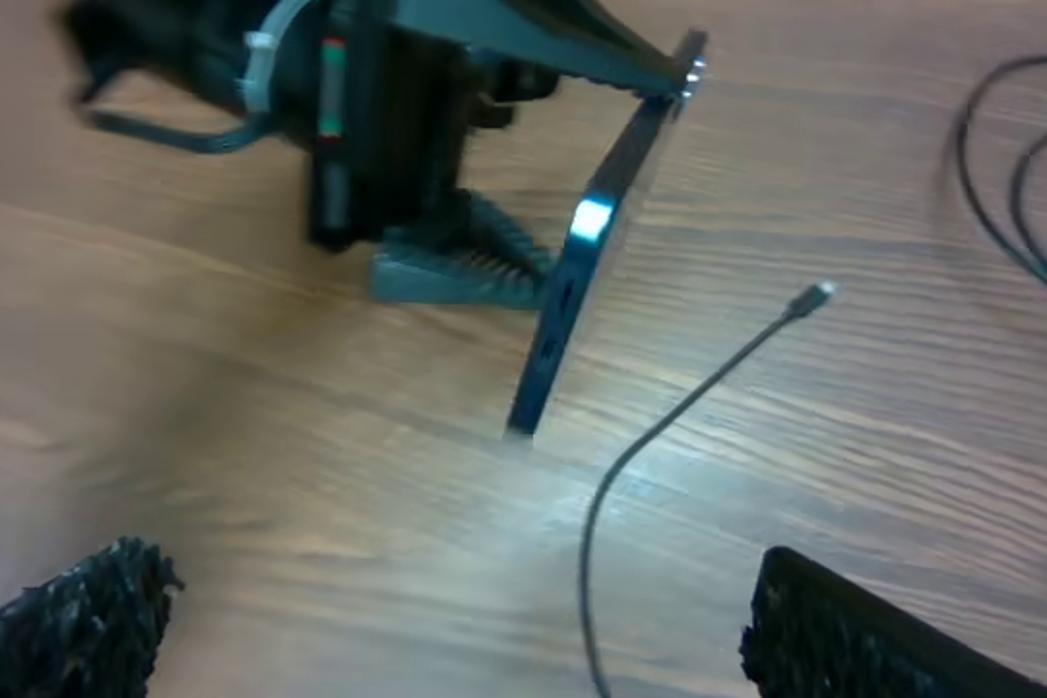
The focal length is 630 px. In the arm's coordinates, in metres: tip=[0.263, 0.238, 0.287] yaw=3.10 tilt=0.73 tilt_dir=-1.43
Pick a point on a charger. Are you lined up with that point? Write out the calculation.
Charger: pixel (666, 419)
Going straight down, the gripper lands at: (545, 543)
Gap right in the picture ≈ 0.074 m
Gap up in the picture ≈ 0.072 m
Picture right, in the arm's axes = (cos(yaw), sin(yaw)) = (cos(3.10), sin(3.10)) = (-0.999, 0.042)
Picture up, in the arm's axes = (-sin(yaw), cos(yaw)) = (-0.042, -0.999)
Move = gap right × picture right + gap up × picture up = 0.074 × (-0.999, 0.042) + 0.072 × (-0.042, -0.999) = (-0.077, -0.069) m
New position = tip + move = (0.263, 0.238) + (-0.077, -0.069) = (0.186, 0.169) m
Distance to move = √((-0.077)² + (-0.069)²) = 0.103 m
Lined up (within 0.02 m)? 0.103 ≥ 0.02, so no
